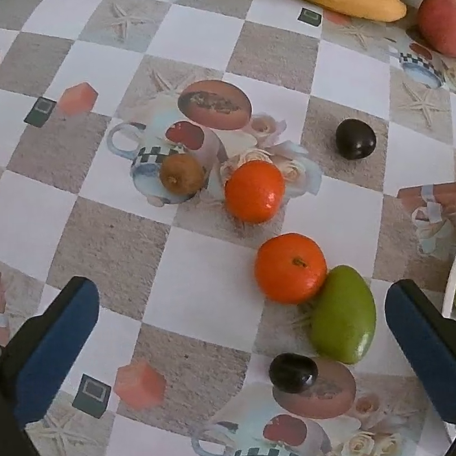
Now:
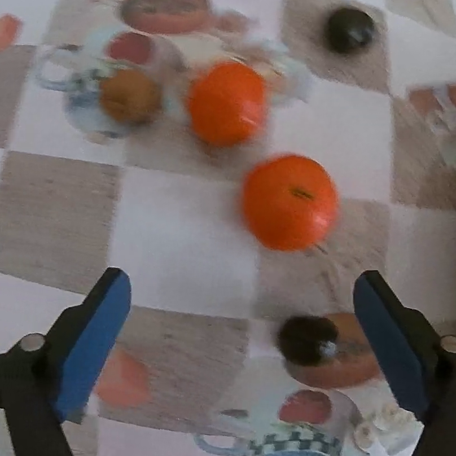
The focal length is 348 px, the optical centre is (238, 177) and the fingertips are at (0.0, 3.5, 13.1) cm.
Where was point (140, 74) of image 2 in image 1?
[192, 158]
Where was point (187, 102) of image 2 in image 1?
[224, 184]
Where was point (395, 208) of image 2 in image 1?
[375, 282]
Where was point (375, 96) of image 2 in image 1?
[370, 193]
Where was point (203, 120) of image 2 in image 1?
[234, 200]
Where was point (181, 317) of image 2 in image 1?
[198, 343]
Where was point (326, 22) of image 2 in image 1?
[338, 130]
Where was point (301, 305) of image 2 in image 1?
[291, 346]
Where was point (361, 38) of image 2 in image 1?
[364, 147]
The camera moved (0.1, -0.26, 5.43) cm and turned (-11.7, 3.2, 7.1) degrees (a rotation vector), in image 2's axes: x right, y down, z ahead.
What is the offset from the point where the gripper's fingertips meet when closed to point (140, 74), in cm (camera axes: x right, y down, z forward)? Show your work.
Same point in image 1: (192, 158)
Lens distortion: too large to triangulate
Depth by eye ≈ 14.4 cm
Right of the camera ≈ -4.3 cm
Down from the camera ≈ -4.6 cm
Offset = (right, down, depth) − fingertips = (-4.3, -4.6, 14.4) − (0.0, 3.5, 13.1) = (-4.3, -8.1, 1.3) cm
Between the fingers? no
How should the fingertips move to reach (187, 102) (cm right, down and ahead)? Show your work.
Same point in image 1: (224, 184)
Lens distortion: too large to triangulate
Depth by eye ≈ 14.0 cm
Right of the camera = (x − centre x) × depth ÷ focal length = (187 − 238) × 14.0 ÷ 348 = -2.1 cm
Down from the camera = (y − centre y) × depth ÷ focal length = (102 − 177) × 14.0 ÷ 348 = -3.0 cm
Offset = (right, down, depth) − fingertips = (-2.1, -3.0, 14.0) − (0.0, 3.5, 13.1) = (-2.1, -6.5, 0.9) cm
Between the fingers? no
